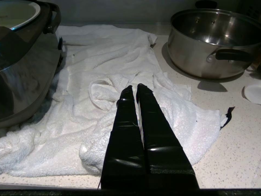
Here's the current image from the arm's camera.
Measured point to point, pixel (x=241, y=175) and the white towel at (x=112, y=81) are 32.8 cm apart.
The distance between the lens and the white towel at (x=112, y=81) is 44.9 cm.
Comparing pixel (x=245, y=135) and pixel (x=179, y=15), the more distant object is pixel (x=179, y=15).
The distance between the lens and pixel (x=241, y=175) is 31.5 cm.
